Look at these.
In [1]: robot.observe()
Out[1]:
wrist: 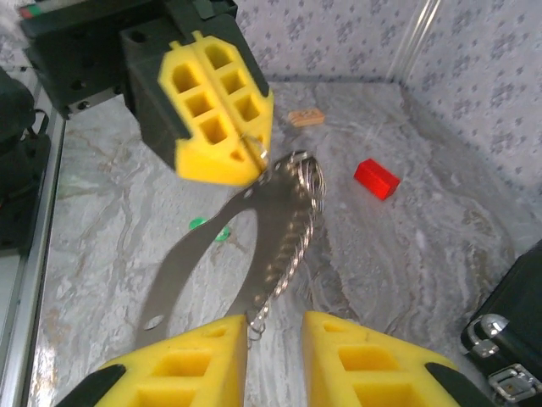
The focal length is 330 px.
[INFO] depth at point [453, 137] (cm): 66.8
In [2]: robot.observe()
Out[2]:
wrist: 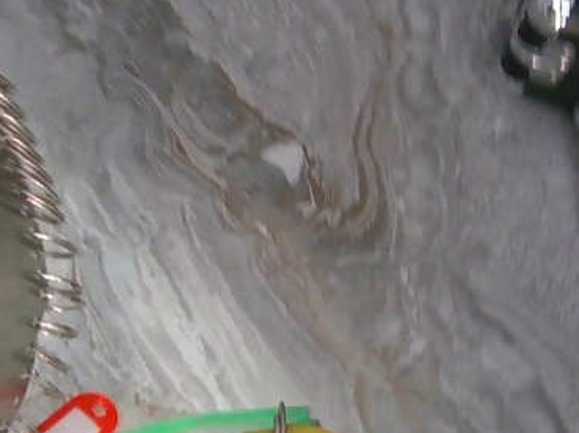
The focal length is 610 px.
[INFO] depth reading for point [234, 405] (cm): 25.1
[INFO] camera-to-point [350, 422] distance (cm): 24.8
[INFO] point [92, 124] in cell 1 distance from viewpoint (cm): 50.3
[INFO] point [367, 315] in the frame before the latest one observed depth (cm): 36.0
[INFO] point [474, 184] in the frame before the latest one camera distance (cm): 56.7
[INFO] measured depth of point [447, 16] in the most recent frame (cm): 32.6
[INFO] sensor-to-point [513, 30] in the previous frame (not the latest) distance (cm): 58.2
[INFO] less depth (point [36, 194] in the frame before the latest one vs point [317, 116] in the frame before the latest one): point [36, 194] in the frame before the latest one
